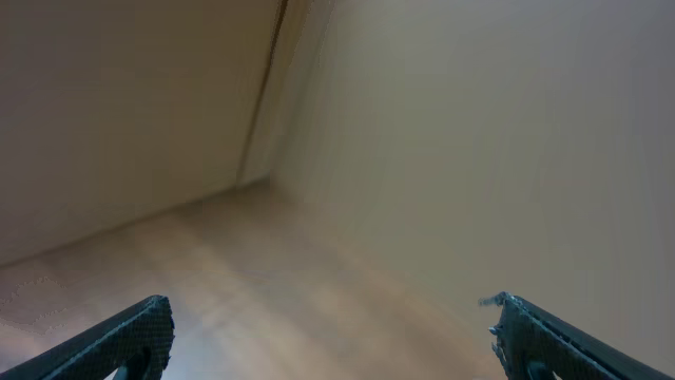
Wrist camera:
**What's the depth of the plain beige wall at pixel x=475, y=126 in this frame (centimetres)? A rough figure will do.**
56 cm

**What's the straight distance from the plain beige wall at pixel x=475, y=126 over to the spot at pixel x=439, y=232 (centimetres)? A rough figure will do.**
22 cm

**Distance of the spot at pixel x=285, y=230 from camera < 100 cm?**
yep

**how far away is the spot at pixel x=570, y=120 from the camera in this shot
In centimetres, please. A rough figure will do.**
48 cm

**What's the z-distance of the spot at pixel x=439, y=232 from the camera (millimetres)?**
663 mm

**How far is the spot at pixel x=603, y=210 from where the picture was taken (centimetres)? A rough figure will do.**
49 cm

